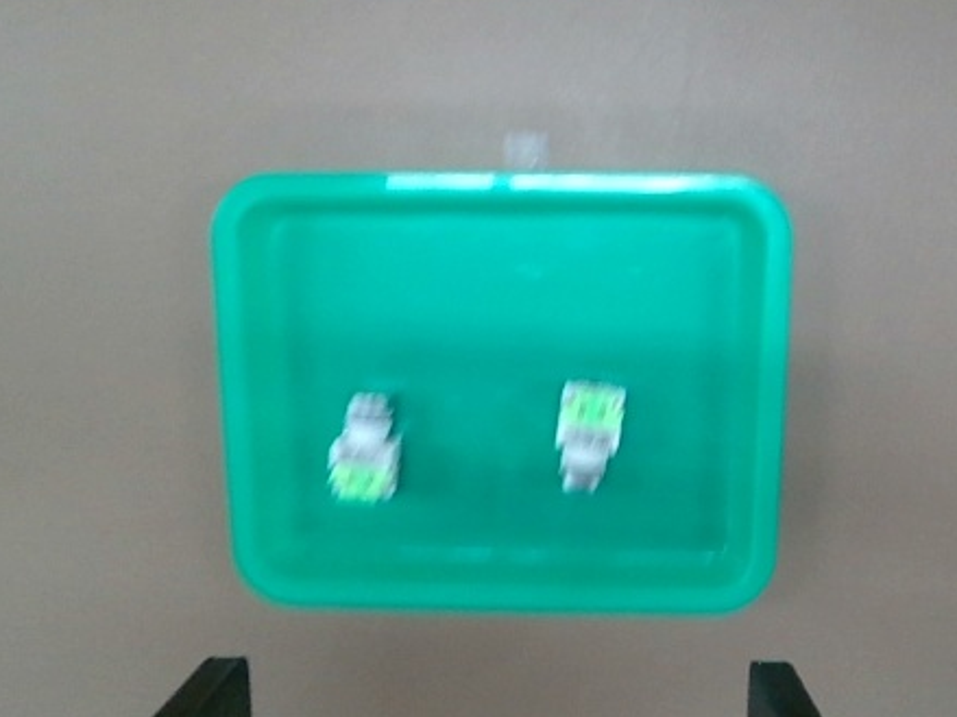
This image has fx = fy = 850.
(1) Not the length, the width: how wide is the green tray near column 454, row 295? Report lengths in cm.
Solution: about 33 cm
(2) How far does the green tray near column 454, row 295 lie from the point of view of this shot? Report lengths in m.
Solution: about 0.52 m
